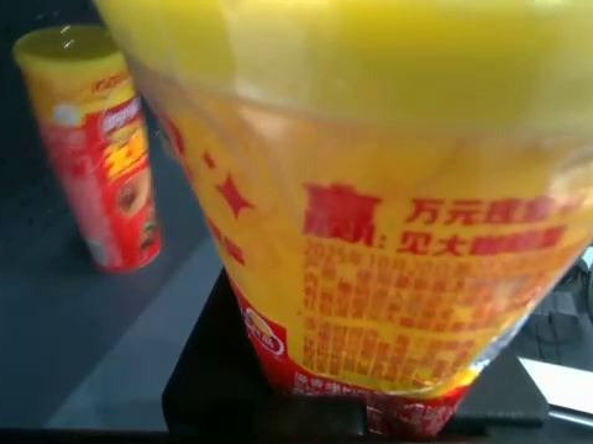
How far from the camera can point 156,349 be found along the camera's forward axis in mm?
306

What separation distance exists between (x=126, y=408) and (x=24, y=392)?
0.067 m

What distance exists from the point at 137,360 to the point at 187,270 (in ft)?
0.314

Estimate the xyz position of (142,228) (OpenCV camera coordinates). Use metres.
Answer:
(-0.127, 0.006, 0.334)

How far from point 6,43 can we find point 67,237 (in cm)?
16.2

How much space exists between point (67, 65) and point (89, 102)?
0.95 inches

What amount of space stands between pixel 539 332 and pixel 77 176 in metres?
0.466

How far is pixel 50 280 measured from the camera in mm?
329

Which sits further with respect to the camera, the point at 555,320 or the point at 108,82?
the point at 555,320

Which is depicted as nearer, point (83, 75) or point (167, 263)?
point (83, 75)

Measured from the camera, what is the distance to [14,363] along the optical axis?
0.276m

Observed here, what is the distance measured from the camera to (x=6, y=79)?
11.56 inches

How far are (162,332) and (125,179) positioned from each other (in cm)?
12.2

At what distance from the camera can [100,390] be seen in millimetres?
274

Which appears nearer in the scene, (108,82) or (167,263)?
(108,82)

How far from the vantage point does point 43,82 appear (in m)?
0.240

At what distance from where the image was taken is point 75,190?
0.940 ft

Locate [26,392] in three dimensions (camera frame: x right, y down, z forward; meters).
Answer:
(-0.178, 0.113, 0.263)

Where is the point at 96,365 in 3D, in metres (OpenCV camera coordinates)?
(-0.143, 0.103, 0.286)

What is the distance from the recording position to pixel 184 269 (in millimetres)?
370

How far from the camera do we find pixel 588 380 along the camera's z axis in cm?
38.7
